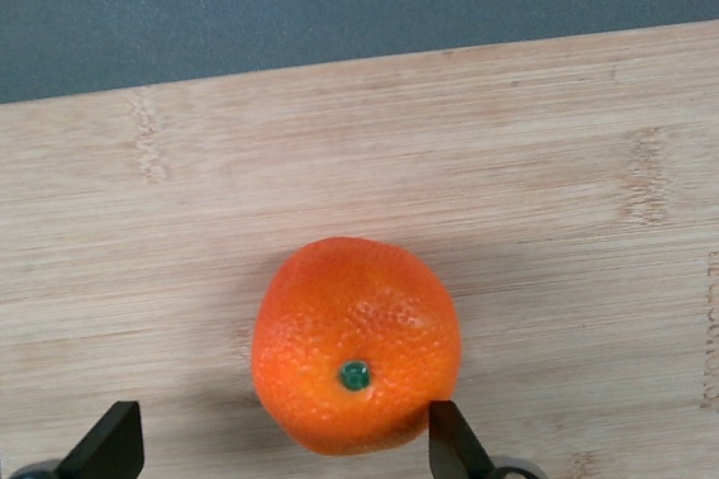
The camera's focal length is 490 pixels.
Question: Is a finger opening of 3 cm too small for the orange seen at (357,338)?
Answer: Yes.

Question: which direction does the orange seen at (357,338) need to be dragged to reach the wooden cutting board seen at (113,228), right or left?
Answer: Left.

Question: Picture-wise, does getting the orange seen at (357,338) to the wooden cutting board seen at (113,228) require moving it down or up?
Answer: Up.

